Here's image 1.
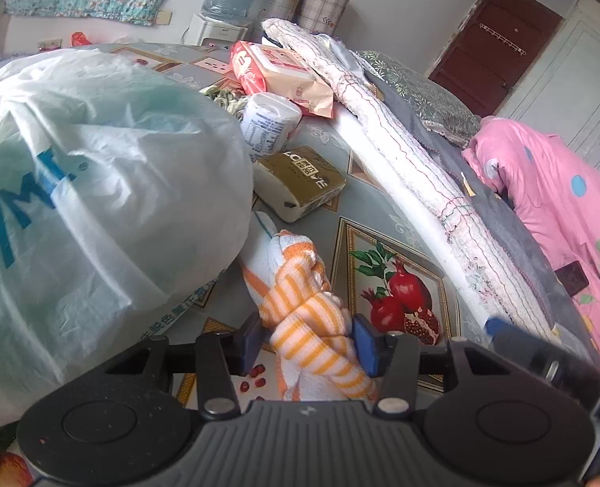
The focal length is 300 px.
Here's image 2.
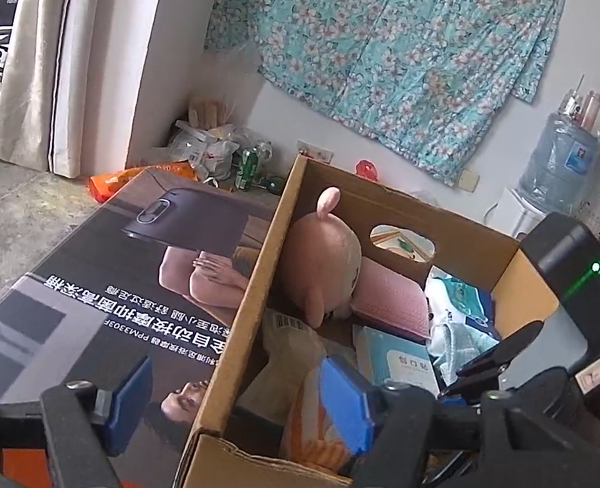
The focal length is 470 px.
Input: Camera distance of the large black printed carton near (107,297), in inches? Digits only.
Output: 17.2
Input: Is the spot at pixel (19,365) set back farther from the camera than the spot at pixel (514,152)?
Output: No.
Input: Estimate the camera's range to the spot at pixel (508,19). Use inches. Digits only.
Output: 62.5
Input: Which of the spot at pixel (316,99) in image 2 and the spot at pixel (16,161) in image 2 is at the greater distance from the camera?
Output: spot at pixel (316,99) in image 2
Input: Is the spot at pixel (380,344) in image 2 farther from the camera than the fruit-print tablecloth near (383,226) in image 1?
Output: Yes.
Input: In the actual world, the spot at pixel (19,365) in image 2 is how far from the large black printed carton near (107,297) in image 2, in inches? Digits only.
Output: 5.0
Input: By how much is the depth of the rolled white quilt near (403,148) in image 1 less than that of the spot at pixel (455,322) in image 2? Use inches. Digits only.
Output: 4.2
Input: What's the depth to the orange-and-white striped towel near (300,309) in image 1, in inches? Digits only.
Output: 5.0
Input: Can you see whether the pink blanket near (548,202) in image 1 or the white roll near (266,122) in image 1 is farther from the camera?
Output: pink blanket
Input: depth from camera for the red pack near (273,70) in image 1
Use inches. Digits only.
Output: 12.9
